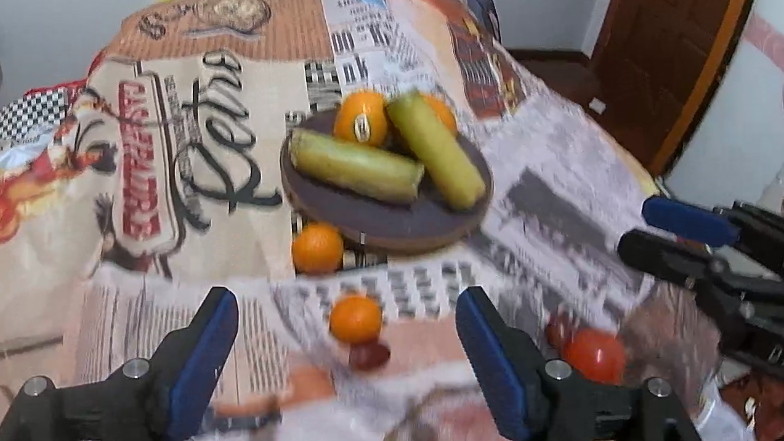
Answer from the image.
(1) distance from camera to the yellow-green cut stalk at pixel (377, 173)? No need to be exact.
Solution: about 304 millimeters
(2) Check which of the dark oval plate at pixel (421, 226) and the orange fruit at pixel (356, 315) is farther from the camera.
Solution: the dark oval plate
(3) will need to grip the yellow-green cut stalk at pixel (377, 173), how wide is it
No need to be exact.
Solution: about 39 millimeters
